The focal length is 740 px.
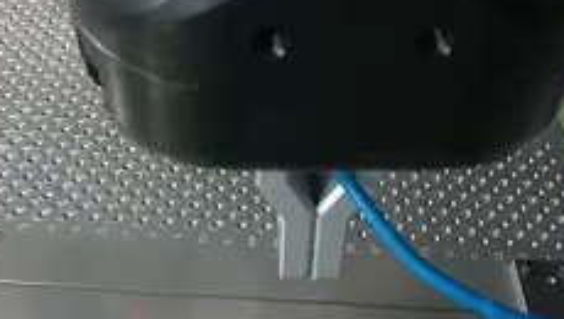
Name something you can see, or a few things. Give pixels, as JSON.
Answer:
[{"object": "blue cable", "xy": [449, 290]}]

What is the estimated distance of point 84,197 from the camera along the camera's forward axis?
0.605 metres

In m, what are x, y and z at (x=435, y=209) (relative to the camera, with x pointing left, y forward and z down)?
(-0.130, 0.634, 0.043)

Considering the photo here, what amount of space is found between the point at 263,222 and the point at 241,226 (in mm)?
19

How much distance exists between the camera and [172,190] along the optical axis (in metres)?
0.621

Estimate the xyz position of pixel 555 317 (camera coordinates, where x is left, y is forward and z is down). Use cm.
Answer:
(-20.6, 56.2, 11.9)

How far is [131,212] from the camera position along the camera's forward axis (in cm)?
60.0

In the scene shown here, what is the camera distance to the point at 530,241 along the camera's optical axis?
0.619 meters

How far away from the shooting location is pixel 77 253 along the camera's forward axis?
0.563m

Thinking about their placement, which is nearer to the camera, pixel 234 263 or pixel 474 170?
pixel 234 263

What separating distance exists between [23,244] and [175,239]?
116 millimetres

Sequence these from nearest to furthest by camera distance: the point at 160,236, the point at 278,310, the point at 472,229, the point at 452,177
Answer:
the point at 278,310
the point at 160,236
the point at 472,229
the point at 452,177

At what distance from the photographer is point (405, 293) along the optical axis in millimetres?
568

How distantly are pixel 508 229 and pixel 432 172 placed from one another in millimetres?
83

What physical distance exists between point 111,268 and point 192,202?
0.092 metres

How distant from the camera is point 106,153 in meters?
0.643

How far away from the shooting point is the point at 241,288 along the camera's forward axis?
55.6 cm

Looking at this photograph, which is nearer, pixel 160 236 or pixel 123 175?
pixel 160 236
